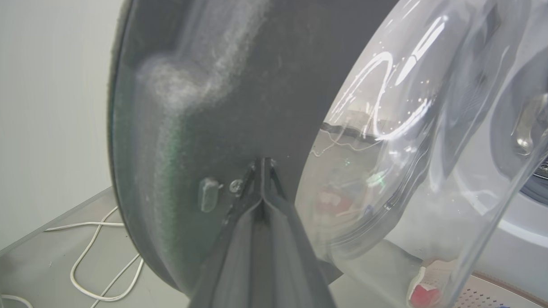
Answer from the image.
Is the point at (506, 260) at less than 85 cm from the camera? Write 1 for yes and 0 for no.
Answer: 1
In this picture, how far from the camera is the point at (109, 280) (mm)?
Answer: The depth is 553 mm.
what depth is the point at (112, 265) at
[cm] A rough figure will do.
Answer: I'd say 58 cm.
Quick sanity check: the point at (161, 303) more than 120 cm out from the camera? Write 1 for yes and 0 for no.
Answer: 0
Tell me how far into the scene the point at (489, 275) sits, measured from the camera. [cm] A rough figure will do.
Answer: I'd say 48 cm.
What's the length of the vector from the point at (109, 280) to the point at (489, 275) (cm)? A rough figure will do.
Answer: Around 92 cm.
